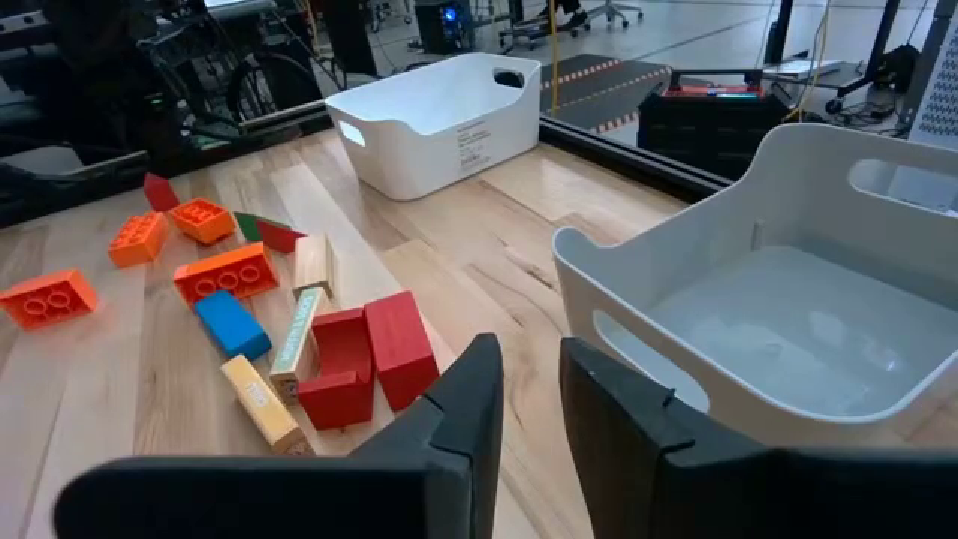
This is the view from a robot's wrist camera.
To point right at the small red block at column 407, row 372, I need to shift five centimetres left and eight centimetres down.
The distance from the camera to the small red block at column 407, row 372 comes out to twenty-five centimetres.
